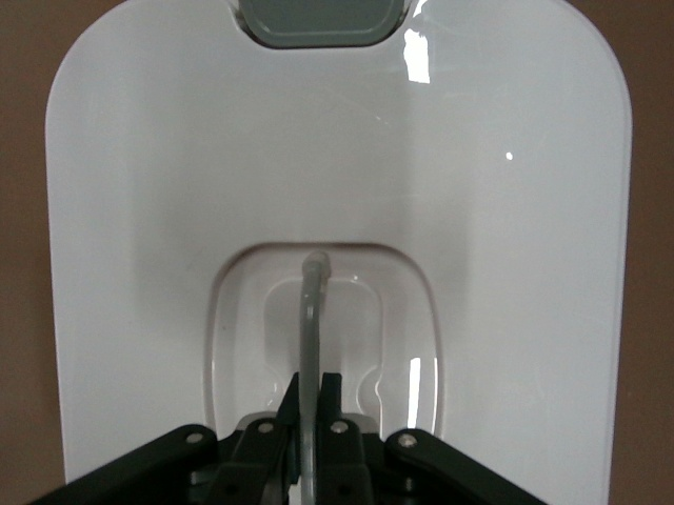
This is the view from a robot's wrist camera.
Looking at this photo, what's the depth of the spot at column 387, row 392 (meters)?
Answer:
0.17 meters.
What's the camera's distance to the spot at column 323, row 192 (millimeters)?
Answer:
158 millimeters.
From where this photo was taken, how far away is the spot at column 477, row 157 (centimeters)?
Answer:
15 centimeters.
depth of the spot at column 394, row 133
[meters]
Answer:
0.15 meters.
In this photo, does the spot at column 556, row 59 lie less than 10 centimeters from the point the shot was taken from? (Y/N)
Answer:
N.
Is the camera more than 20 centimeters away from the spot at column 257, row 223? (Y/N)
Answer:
N.
